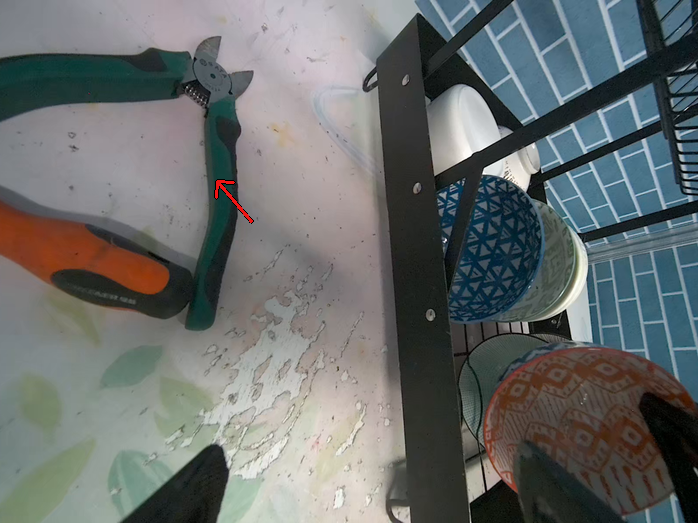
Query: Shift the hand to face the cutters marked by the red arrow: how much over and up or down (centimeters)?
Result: 8.6 centimeters left, 6.1 centimeters up
